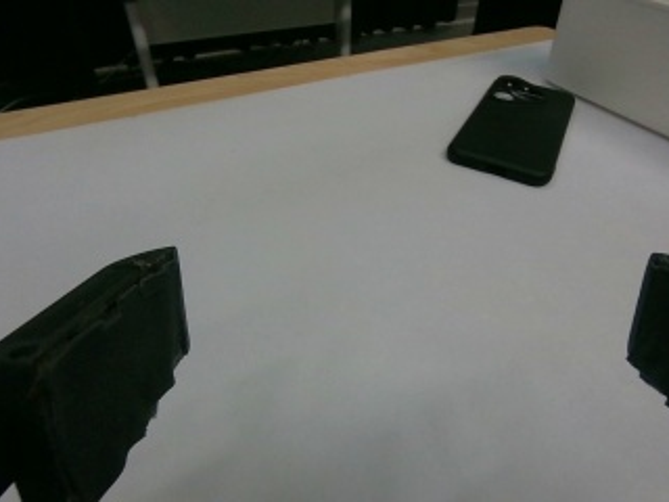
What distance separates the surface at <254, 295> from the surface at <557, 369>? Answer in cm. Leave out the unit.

14.8

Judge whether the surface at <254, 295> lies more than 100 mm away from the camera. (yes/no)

Yes

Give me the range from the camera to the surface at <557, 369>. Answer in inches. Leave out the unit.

7.8

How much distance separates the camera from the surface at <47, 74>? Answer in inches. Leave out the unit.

59.7

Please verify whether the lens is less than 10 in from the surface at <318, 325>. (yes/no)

Yes

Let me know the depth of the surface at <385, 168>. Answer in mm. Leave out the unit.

318

